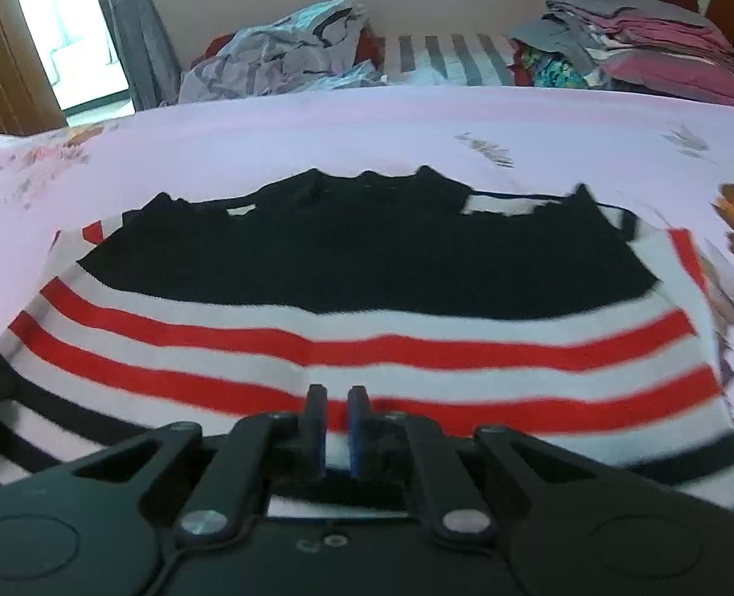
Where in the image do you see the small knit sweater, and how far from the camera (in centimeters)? (360, 302), 24.7 cm
